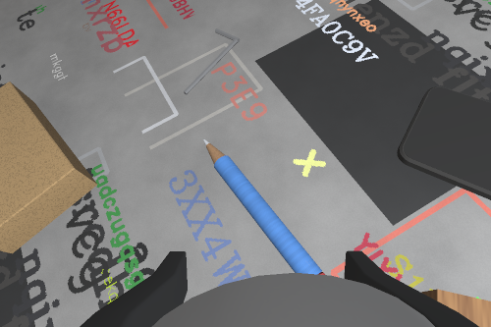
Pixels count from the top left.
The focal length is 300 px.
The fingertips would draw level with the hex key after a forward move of 159 mm.
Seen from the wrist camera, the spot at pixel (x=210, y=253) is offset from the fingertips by 33 mm to the left.
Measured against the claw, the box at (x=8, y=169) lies left.
